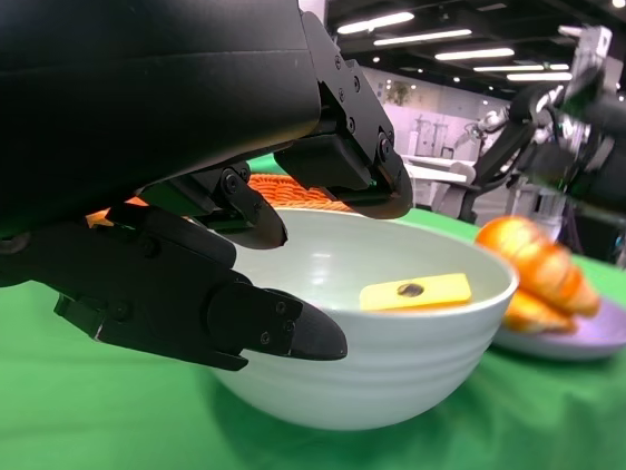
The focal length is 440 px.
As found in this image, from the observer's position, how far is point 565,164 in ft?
1.109

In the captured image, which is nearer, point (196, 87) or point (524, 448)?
point (196, 87)

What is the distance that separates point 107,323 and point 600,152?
0.359 metres

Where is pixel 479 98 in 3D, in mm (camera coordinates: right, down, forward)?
(2561, -2096, 6608)

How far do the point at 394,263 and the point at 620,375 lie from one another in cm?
20.3

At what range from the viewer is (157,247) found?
10.5 cm

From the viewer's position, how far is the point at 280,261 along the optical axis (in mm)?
352

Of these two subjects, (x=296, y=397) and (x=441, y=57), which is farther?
(x=441, y=57)

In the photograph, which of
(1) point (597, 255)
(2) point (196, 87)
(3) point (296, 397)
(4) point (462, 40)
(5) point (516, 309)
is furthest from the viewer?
(4) point (462, 40)

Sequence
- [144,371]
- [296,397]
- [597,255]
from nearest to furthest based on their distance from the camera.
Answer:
[296,397], [144,371], [597,255]

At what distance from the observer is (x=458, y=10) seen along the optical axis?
6.223m

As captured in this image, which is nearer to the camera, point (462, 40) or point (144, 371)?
point (144, 371)

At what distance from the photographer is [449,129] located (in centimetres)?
670.6

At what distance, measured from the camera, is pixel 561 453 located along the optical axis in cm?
24.1

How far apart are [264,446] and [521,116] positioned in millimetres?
2206

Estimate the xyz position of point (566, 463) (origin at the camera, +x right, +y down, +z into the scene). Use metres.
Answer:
(0.144, 0.130, 0.234)

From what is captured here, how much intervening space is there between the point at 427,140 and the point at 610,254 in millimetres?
4294

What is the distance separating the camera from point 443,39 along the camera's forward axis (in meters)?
6.348

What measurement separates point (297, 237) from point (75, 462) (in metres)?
0.208

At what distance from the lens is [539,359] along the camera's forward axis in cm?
34.0

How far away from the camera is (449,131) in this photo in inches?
264.19

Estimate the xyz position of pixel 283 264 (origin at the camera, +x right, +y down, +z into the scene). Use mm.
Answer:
(-24, 24, 353)

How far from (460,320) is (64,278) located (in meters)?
0.143
